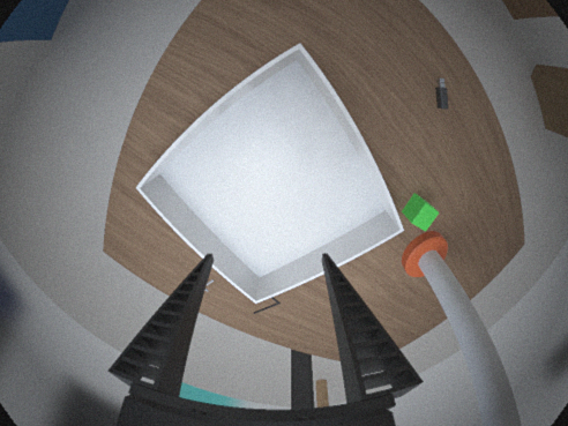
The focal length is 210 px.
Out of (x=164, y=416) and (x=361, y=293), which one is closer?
(x=164, y=416)

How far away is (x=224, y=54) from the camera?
18.2 centimetres

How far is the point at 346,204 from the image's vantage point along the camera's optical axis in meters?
0.267

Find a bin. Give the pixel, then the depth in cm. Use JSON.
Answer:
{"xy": [274, 181], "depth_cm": 25.4}

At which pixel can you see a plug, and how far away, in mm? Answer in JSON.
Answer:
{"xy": [441, 95], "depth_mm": 180}

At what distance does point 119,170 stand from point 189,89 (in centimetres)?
16.6

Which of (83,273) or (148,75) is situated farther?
(83,273)

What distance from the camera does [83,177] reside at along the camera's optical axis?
888mm

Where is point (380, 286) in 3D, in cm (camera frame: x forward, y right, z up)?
(35.1, 18.1, -13.8)

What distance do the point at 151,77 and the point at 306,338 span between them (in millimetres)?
578

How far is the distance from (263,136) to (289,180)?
0.200 feet

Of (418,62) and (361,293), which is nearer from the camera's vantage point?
(418,62)

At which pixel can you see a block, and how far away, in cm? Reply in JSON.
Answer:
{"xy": [419, 211], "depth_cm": 23.6}

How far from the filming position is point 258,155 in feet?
0.782

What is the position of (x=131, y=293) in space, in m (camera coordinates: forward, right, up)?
(1.399, -1.325, -0.694)

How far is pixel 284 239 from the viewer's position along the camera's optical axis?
29.5 centimetres

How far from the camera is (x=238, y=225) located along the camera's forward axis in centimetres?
28.6

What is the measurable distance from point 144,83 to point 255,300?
1.001 meters

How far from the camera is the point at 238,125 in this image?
22.1cm

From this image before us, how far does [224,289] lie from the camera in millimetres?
357
